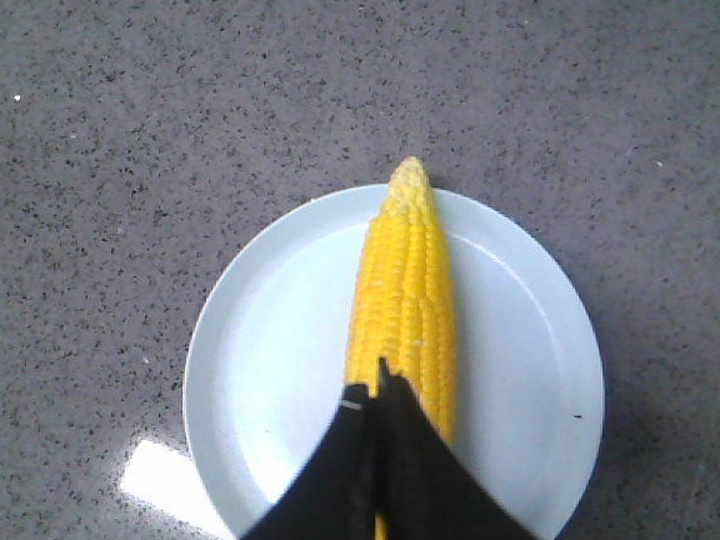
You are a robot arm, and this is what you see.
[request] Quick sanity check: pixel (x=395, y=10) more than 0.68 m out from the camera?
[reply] no
